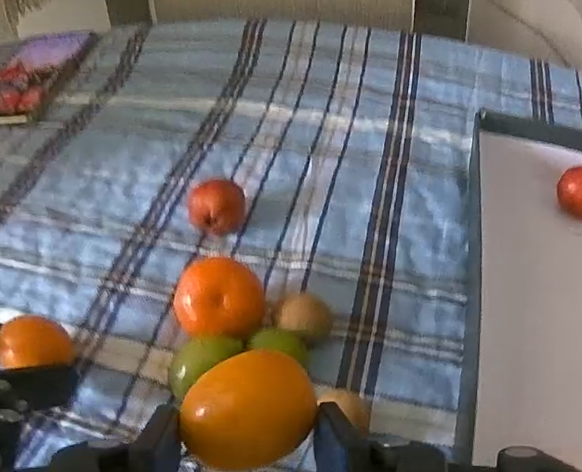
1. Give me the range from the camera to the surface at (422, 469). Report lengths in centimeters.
about 8.3 cm
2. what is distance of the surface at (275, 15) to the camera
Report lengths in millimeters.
about 581 mm
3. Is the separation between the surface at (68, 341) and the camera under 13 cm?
nope
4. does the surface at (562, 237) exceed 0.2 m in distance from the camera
yep
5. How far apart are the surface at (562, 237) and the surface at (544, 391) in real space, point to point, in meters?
about 0.106 m
